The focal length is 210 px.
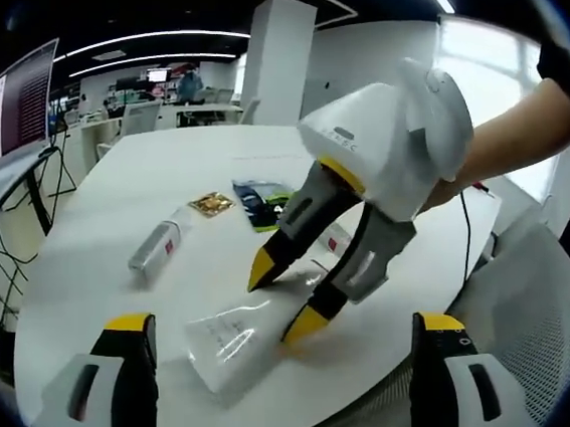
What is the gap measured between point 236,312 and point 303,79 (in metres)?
3.41

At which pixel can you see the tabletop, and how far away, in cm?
[110,210], 29.2 cm

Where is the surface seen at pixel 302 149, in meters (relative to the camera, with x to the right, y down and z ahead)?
(0.063, -0.238, 0.765)

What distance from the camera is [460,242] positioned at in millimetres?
361

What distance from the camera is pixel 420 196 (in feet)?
0.28

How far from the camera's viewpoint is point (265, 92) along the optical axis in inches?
105.45

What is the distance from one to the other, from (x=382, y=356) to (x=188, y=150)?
0.70 metres

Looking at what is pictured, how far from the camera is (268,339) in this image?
0.15 meters

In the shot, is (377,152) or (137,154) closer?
(377,152)

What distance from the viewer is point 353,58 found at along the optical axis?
2596 mm

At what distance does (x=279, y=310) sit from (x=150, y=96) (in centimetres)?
514.4

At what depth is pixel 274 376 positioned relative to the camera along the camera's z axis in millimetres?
139

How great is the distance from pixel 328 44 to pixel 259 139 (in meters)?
3.54

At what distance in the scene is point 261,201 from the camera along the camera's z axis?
1.225 ft

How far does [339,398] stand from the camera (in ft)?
0.40

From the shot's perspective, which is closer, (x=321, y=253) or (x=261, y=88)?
(x=321, y=253)

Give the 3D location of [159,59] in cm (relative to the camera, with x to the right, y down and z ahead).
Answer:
(-343.3, -426.3, 394.1)

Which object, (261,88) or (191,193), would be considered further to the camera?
(261,88)
